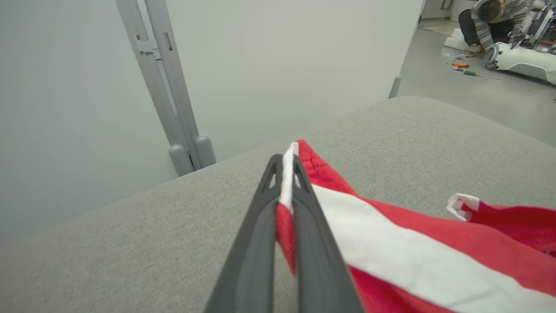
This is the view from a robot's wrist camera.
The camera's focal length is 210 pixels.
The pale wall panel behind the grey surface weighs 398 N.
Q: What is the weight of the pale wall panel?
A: 398 N
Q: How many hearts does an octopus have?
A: Three hearts
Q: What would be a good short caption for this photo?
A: Gripper pinching a striped cloth
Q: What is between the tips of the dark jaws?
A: Red and white fabric
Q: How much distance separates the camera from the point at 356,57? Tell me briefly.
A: About 76 centimeters.
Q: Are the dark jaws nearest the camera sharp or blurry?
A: Blurry
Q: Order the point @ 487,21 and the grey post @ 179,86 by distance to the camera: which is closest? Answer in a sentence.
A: The nearer one is the grey post.
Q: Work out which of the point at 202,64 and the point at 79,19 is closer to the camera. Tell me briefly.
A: Should be the point at 79,19.
